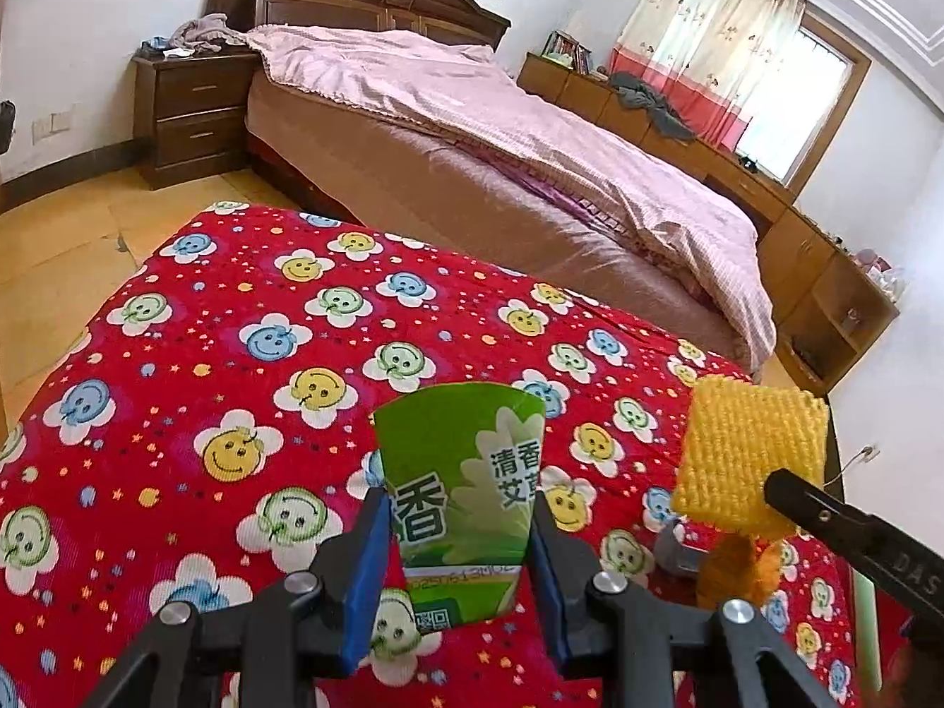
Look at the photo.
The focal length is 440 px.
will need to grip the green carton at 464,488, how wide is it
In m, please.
Something like 0.037 m.
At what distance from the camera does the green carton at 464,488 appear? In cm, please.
It's about 10.5 cm away.
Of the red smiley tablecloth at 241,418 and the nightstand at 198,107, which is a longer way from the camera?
That's the nightstand.
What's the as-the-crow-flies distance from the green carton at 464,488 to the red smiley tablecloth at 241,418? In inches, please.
Straight line: 5.1 in.
